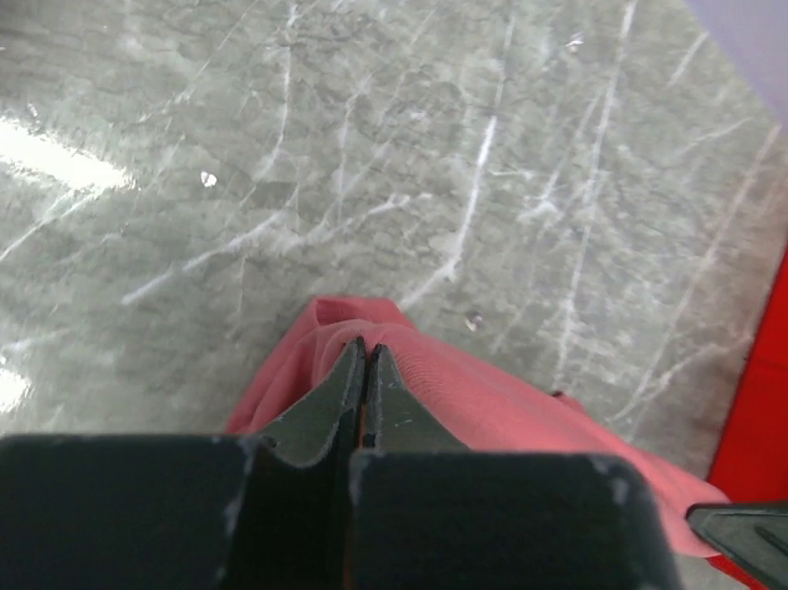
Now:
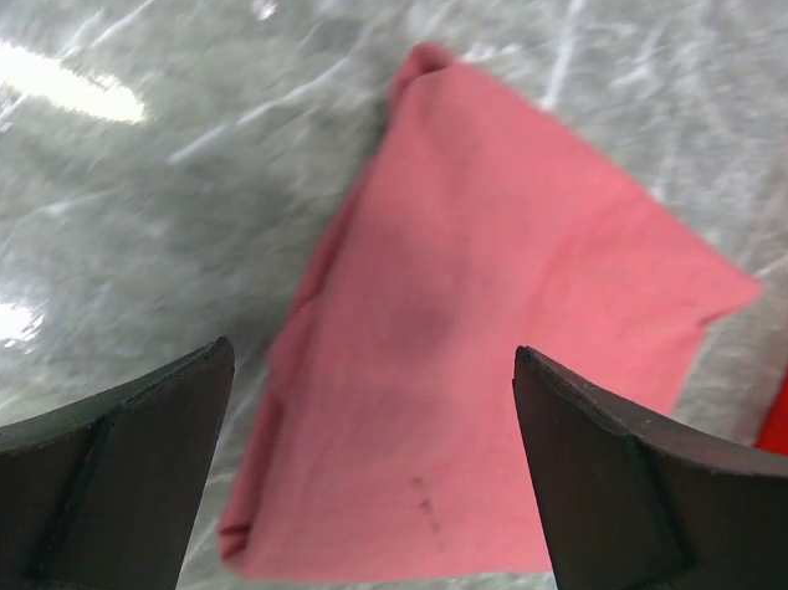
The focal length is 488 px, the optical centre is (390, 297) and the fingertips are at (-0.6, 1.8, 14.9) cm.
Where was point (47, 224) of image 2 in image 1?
[11, 358]
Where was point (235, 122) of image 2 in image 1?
[179, 269]
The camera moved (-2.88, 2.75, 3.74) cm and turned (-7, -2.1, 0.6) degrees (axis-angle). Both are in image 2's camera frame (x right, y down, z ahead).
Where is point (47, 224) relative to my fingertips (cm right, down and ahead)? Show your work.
In image 1: (11, 358)
Lens distortion: small
Without the rotation = (11, 358) rotated by (7, 2.1, -0.6) degrees = (42, 301)
Shift in y = 301 − 224 = 77 px
Pixels from centre = 301 − 297 = 4 px
Depth = (focal length × move down − pixels from centre × move ahead) / shift = (488 × 2.75 − 4 × 3.74) / 77 = (1342 − 14.96) / 77 = 1327.04 / 77 = 17.2 cm
Right of the camera ≈ -12.3 cm
Down from the camera ≈ -2.6 cm
From the fingertips = (right, down, depth) − fingertips = (-12.3, -2.6, 17.2) − (-0.6, 1.8, 14.9) = (-11.7, -4.4, 2.3) cm
Between the fingers? no
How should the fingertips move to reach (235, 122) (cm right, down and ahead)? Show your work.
In image 1: (179, 269)
Lens distortion: small
Without the rotation = (179, 269) rotated by (7, 2.1, -0.6) degrees = (197, 211)
Shift in y = 211 − 122 = 89 px
Pixels from centre = 211 − 297 = -86 px
Depth = (focal length × move down − pixels from centre × move ahead) / shift = (488 × 2.75 − (-86) × 3.74) / 89 = (1342 − (-321.64)) / 89 = 1663.64 / 89 = 18.7 cm
Right of the camera = (x − centre x) × depth / focal length = (235 − 390) × 18.7 / 488 = -5.9 cm
Down from the camera = (y − centre y) × depth / focal length = (122 − 297) × 18.7 / 488 = -6.7 cm
From the fingertips = (right, down, depth) − fingertips = (-5.9, -6.7, 18.7) − (-0.6, 1.8, 14.9) = (-5.3, -8.5, 3.8) cm
Between the fingers? no
